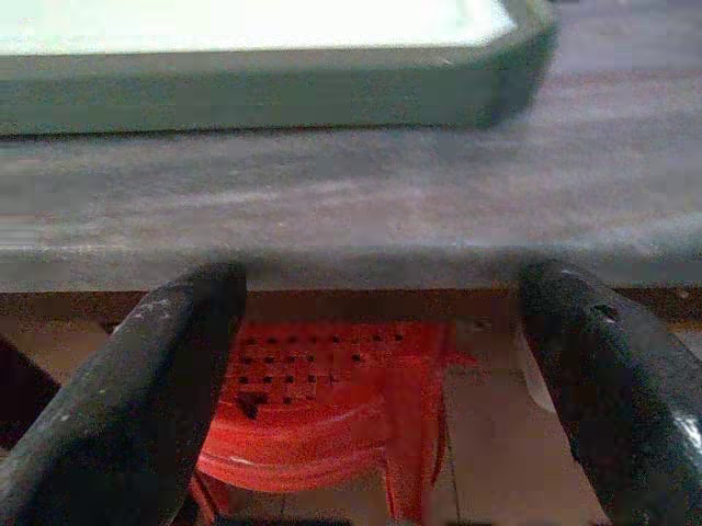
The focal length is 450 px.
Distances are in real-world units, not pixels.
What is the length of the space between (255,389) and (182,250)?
264 mm

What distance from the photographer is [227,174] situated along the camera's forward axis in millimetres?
107

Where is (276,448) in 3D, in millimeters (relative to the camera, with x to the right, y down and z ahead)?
(-59, 135, 325)

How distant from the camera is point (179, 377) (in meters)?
0.069

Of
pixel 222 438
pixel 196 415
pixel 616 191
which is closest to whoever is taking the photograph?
pixel 196 415

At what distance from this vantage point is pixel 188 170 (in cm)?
10.9

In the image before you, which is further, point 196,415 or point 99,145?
point 99,145

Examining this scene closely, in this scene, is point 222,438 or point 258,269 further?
point 222,438

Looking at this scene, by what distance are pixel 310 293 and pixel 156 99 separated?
2.48 inches

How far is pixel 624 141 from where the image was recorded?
4.38 inches

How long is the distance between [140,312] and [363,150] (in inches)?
2.51

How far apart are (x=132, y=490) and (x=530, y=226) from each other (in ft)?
0.279

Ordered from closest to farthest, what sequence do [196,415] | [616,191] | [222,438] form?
[196,415] < [616,191] < [222,438]

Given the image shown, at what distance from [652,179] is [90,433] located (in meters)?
0.120

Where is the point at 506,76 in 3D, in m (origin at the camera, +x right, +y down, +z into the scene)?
(0.038, -0.048, 0.111)

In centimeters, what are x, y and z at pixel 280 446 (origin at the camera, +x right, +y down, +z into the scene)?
(-5.6, 13.3, 32.4)

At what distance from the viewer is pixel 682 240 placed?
90 mm

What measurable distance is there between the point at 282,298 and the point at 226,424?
24.9cm

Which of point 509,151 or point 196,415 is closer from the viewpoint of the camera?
point 196,415

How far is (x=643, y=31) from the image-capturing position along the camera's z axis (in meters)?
0.147

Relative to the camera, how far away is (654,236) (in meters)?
0.091

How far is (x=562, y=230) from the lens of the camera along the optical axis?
0.305ft

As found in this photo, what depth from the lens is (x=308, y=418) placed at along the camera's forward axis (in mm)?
322
